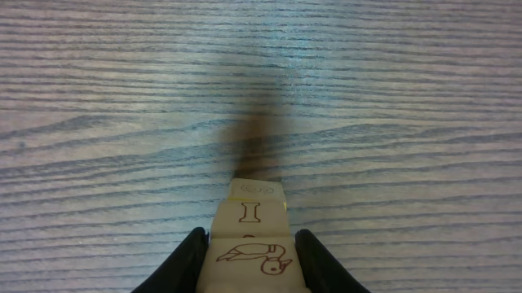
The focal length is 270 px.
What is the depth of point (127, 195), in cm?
15.9
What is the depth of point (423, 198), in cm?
16.1
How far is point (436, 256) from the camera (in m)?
0.169
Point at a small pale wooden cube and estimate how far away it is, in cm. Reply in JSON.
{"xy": [245, 219], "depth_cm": 10.7}
